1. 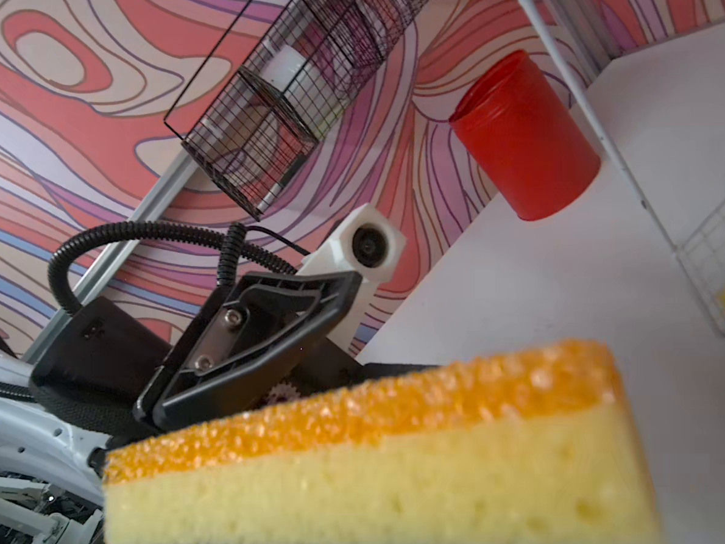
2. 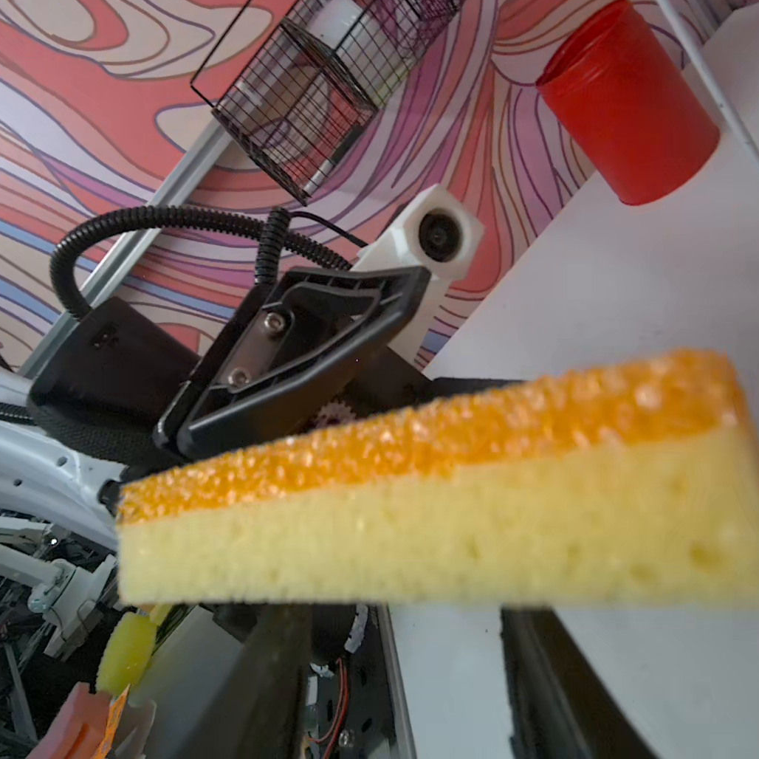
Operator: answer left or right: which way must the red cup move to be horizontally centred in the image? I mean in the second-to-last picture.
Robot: left
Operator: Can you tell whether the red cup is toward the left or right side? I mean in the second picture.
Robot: right
